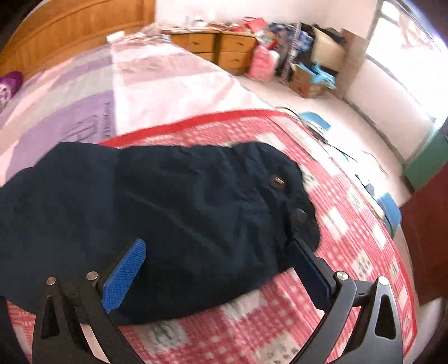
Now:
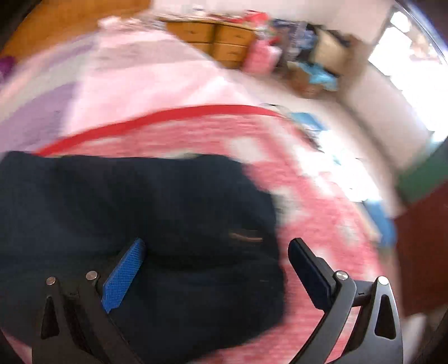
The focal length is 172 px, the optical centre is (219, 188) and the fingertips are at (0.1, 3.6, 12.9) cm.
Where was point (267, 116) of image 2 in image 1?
[284, 118]
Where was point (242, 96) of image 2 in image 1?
[259, 101]
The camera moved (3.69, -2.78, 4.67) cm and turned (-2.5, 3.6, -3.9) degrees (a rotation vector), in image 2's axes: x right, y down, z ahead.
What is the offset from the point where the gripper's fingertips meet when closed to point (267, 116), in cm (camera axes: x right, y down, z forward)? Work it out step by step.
Match in image 1: (284, 118)
Lens distortion: too large to triangulate
Estimated depth ≈ 24.7 cm
Right of the camera ≈ 7.5 cm
Down from the camera ≈ -11.3 cm
From the fingertips = (right, down, depth) − fingertips = (7.5, -11.3, 24.7) − (0.1, 3.6, 12.9) = (7.4, -14.9, 11.8) cm
Between the fingers? no
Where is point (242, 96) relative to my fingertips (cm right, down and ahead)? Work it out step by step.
Match in image 1: (259, 101)
Lens distortion: too large to triangulate
Estimated depth ≈ 26.4 cm
Right of the camera ≈ 3.8 cm
Down from the camera ≈ -15.8 cm
From the fingertips = (right, down, depth) − fingertips = (3.8, -15.8, 26.4) − (0.1, 3.6, 12.9) = (3.7, -19.4, 13.5) cm
Between the fingers? no
